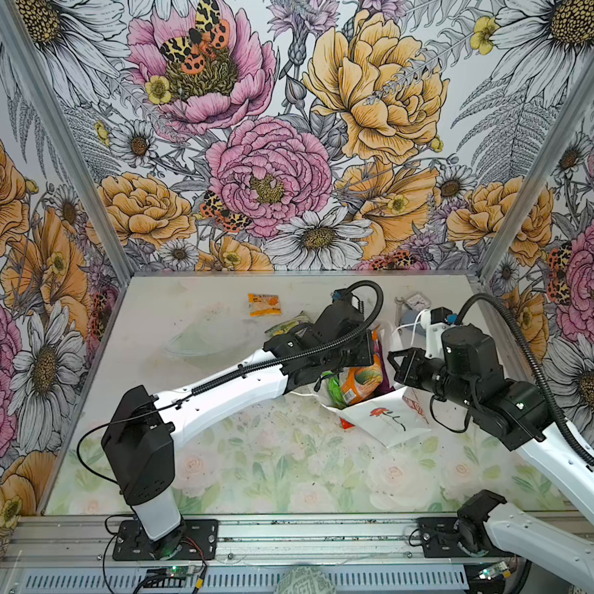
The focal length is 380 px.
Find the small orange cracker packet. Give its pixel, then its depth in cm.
(260, 304), 112.2 cm
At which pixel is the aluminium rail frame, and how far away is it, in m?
(374, 554), 0.748 m
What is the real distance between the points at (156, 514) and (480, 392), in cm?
51.5
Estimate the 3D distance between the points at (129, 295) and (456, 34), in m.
1.064
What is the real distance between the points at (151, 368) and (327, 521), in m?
0.578
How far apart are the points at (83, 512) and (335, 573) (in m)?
0.526
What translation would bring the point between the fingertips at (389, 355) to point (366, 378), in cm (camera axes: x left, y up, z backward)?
4.9, -4.1, 1.8
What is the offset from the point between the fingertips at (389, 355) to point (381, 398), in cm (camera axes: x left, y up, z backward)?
3.1, -6.8, 6.6
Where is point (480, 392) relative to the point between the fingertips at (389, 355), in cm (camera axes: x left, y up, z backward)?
-7.3, -2.4, 21.2
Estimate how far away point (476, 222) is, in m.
1.137
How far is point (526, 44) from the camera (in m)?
0.789
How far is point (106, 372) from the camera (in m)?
0.992
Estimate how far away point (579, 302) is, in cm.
88.7
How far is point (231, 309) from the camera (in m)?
1.133
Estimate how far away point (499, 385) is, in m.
0.543
